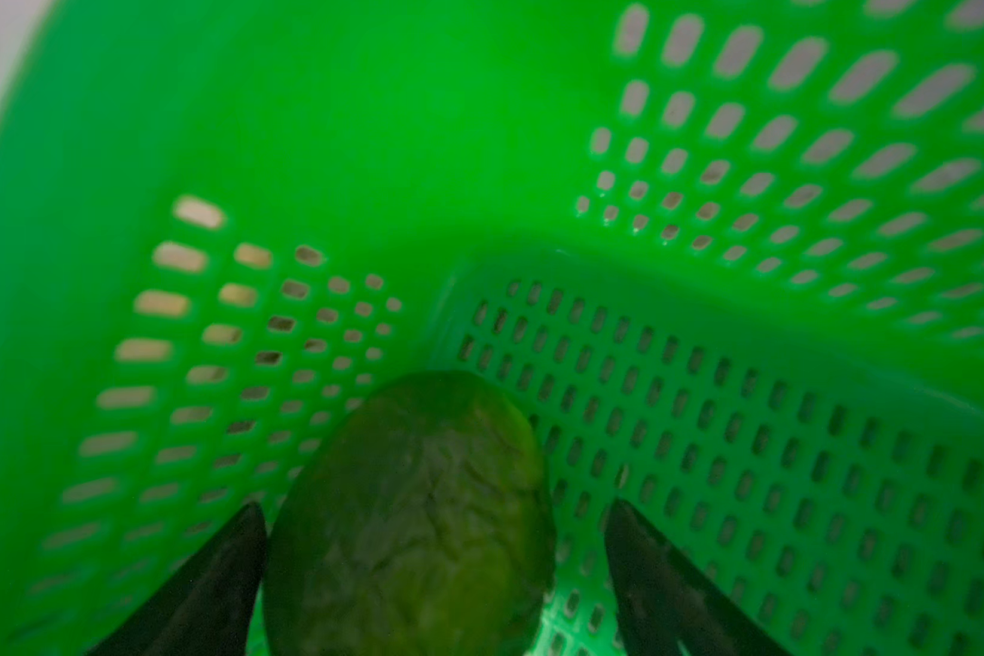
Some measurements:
Input: Please report the distance between the fingertips and the dark round green fruit.
Output: approx. 0.020 m
